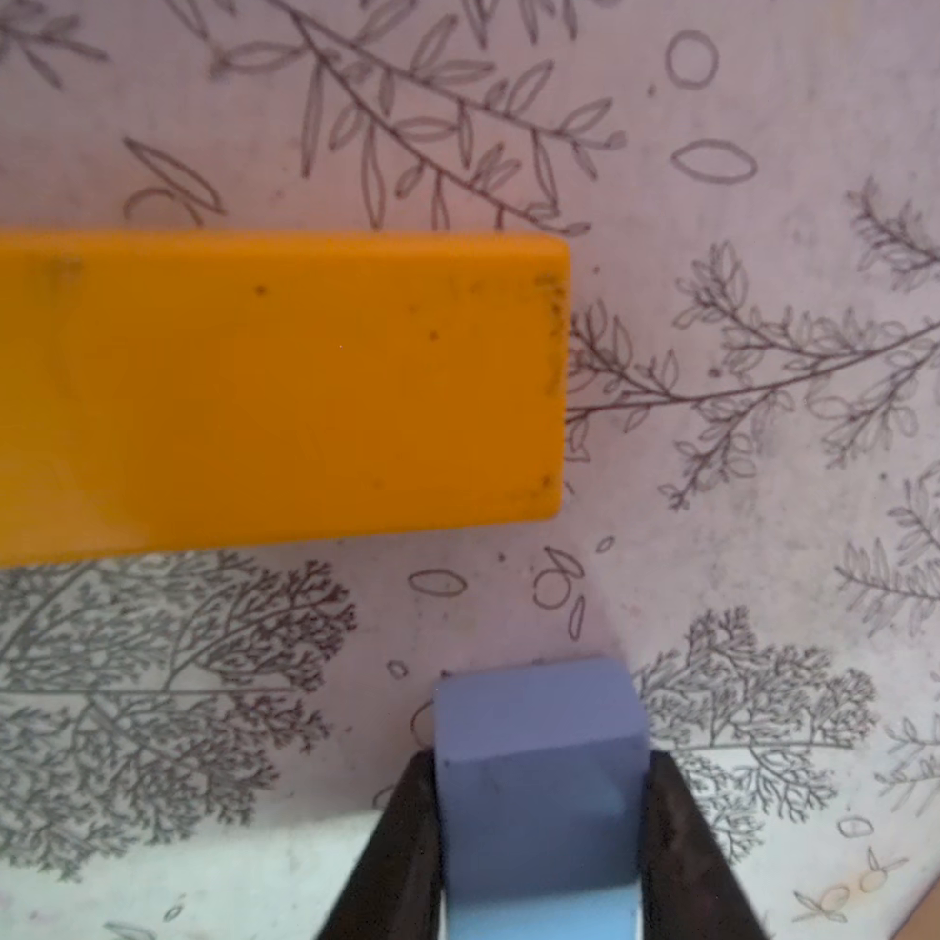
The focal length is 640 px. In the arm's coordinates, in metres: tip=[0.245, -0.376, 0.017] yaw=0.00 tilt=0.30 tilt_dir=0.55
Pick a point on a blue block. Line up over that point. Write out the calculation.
Blue block: at (538, 742)
Spot straight below the gripper: (546, 774)
Offset right in the image ≈ -0.004 m
Offset up in the image ≈ 0.015 m
Image right, in the arm's axes = (cos(yaw), sin(yaw)) = (cos(0.00), sin(0.00)) = (1.000, 0.000)
Image up, in the arm's axes = (-sin(yaw), cos(yaw)) = (0.000, 1.000)
Move = offset right × image right + offset up × image up = -0.004 × (1.000, 0.000) + 0.015 × (0.000, 1.000) = (-0.004, 0.015) m
Target = tip + move = (0.245, -0.376) + (-0.004, 0.015) = (0.241, -0.361) m
Distance to move = √((-0.004)² + 0.015²) = 0.016 m
Already lined up (within 0.02 m)? 0.016 < 0.02, so yes
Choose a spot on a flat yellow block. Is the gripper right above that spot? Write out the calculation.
Flat yellow block: at (103, 395)
Spot straight below the gripper: (546, 774)
Offset right in the image ≈ -0.044 m
Offset up in the image ≈ 0.060 m
Image right, in the arm's axes = (cos(yaw), sin(yaw)) = (cos(0.00), sin(0.00)) = (1.000, 0.000)
Image up, in the arm's axes = (-sin(yaw), cos(yaw)) = (0.000, 1.000)
Move = offset right × image right + offset up × image up = -0.044 × (1.000, 0.000) + 0.060 × (0.000, 1.000) = (-0.044, 0.060) m
Target = tip + move = (0.245, -0.376) + (-0.044, 0.060) = (0.201, -0.316) m
Distance to move = √((-0.044)² + 0.060²) = 0.074 m
Lined up (within 0.02 m)? 0.074 ≥ 0.02, so no
